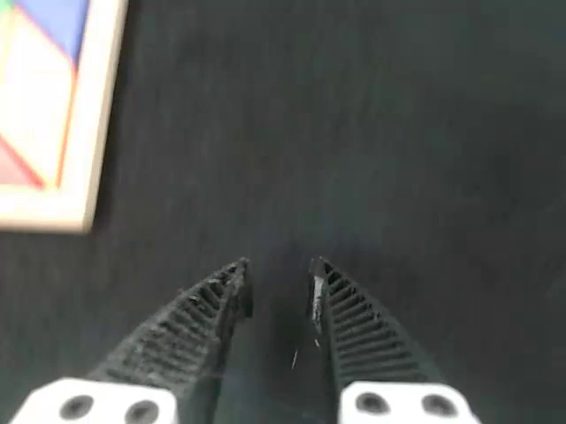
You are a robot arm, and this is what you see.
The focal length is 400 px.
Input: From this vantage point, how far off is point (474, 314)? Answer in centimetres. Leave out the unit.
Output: 14.5
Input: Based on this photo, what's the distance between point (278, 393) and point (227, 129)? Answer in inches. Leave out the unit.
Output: 3.8
